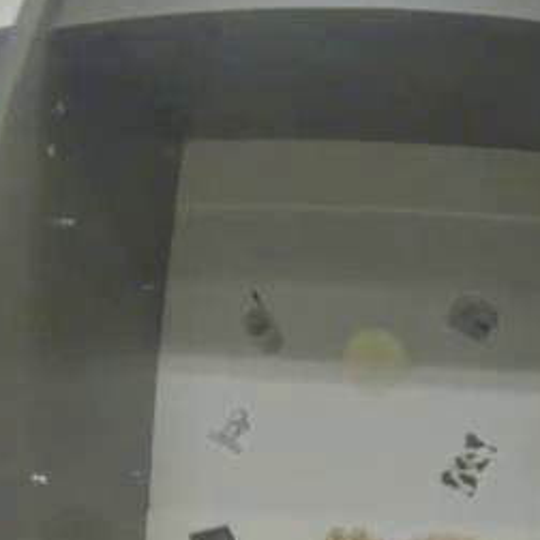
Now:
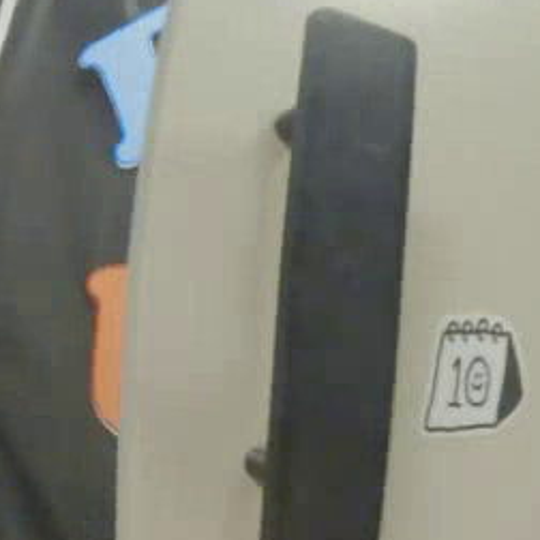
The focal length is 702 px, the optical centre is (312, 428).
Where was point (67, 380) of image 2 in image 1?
out of view
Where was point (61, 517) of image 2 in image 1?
out of view
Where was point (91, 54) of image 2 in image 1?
out of view
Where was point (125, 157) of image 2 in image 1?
out of view
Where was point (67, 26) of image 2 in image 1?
out of view
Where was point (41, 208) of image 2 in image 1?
out of view
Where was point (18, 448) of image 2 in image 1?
out of view
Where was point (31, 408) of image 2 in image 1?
out of view
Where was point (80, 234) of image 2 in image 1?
out of view
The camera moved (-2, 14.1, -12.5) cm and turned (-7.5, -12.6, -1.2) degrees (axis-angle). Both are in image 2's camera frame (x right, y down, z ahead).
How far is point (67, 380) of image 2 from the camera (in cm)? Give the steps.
Match in image 1: out of view, so can't triangulate
Estimated depth ≈ 104.2 cm
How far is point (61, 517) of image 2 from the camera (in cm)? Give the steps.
Match in image 1: out of view, so can't triangulate
Estimated depth ≈ 106.1 cm
